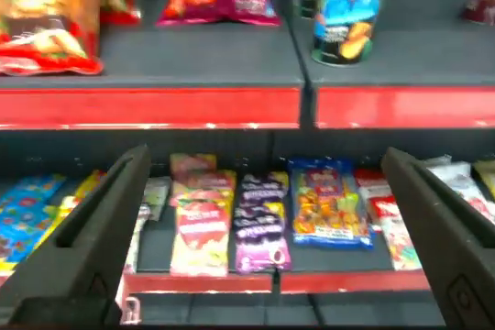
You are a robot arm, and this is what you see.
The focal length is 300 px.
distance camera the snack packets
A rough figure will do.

66 centimetres

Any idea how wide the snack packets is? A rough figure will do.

11 centimetres

